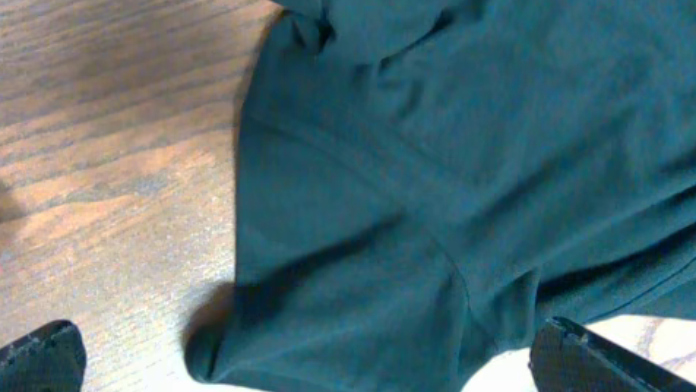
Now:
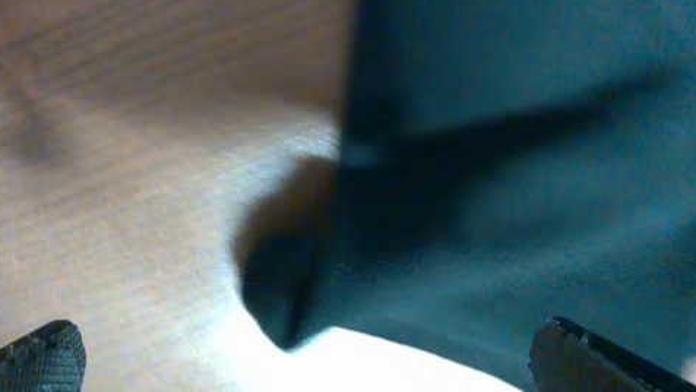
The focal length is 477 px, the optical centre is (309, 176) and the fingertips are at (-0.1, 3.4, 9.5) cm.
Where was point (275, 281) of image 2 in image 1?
[202, 344]
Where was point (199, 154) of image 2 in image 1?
[160, 286]
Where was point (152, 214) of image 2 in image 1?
[134, 324]
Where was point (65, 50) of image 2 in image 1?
[90, 237]
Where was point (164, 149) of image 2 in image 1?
[140, 286]
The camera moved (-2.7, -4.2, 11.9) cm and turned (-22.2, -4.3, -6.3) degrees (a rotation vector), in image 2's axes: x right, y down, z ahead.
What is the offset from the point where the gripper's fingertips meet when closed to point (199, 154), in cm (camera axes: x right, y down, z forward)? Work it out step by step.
Same point in image 1: (160, 286)
Lens distortion: small
With the camera's turn undone = (160, 286) rotated by (22.2, 4.3, 6.3) degrees = (199, 84)
Disparity in y = 84 - 154 = -70 px
Pixels from centre = 84 - 176 = -92 px
Depth = (focal length · move down - pixels from centre · move ahead) / disparity = (477 · (-4.2) - (-92) · 11.9) / (-70) = (-2003.4 - (-1094.8)) / (-70) = -908.6 / (-70) = 13.0 cm
Right of the camera = (x - centre x) · depth / focal length = (199 - 309) · 13.0 / 477 = -3.0 cm
Down from the camera = (y - centre y) · depth / focal length = (154 - 176) · 13.0 / 477 = -0.6 cm
From the fingertips = (right, down, depth) - fingertips = (-3.0, -0.6, 13.0) - (-0.1, 3.4, 9.5) = (-2.9, -4.0, 3.5) cm
Is that point where the fingertips would close? no
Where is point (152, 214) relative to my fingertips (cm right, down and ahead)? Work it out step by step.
Same point in image 1: (134, 324)
Lens distortion: small
With the camera's turn undone = (134, 324) rotated by (22.2, 4.3, 6.3) degrees = (175, 117)
Disparity in y = 117 - 214 = -97 px
Pixels from centre = 117 - 176 = -59 px
Depth = (focal length · move down - pixels from centre · move ahead) / disparity = (477 · (-4.2) - (-59) · 11.9) / (-97) = (-2003.4 - (-702.1)) / (-97) = -1301.3 / (-97) = 13.4 cm
Right of the camera = (x - centre x) · depth / focal length = (152 - 309) · 13.4 / 477 = -4.4 cm
Down from the camera = (y - centre y) · depth / focal length = (214 - 176) · 13.4 / 477 = 1.1 cm
From the fingertips = (right, down, depth) - fingertips = (-4.4, 1.1, 13.4) - (-0.1, 3.4, 9.5) = (-4.3, -2.3, 3.9) cm
Is that point where the fingertips would close? no
